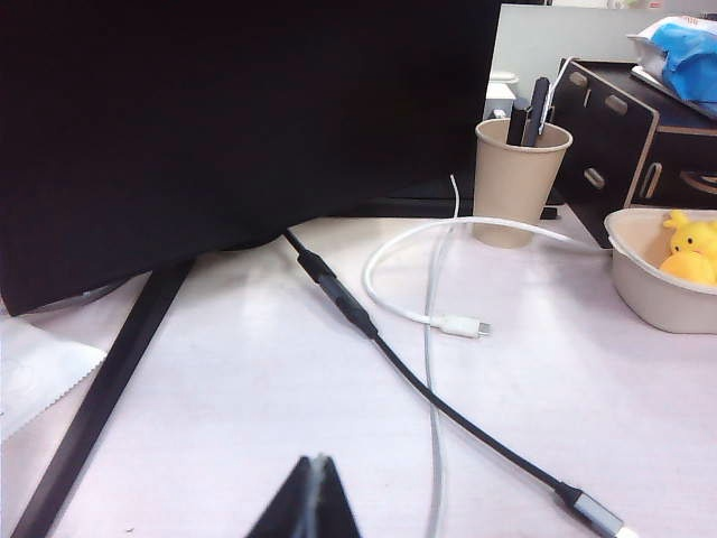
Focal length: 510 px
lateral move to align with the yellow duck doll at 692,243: right: 25 cm
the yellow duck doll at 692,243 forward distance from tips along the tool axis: 28 cm
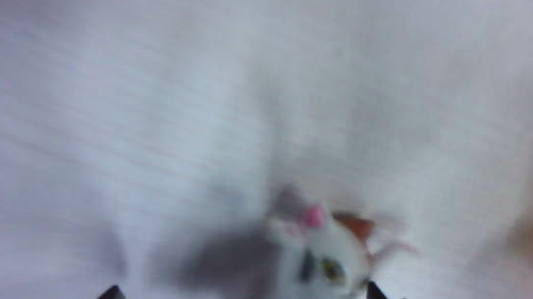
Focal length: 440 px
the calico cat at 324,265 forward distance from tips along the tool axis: 1 cm
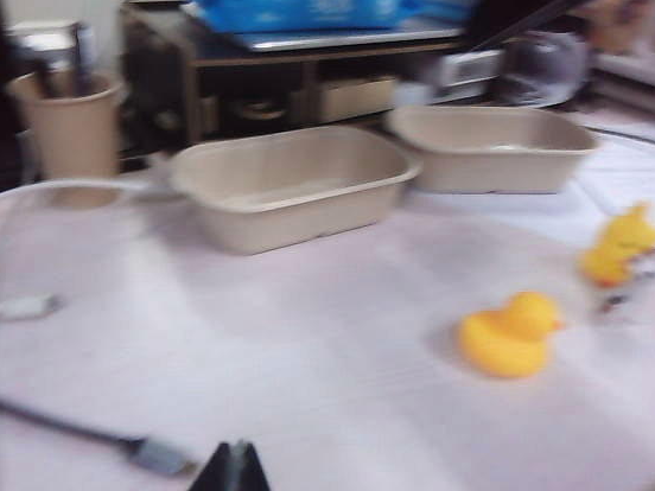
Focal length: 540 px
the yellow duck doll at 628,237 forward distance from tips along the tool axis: 25 cm
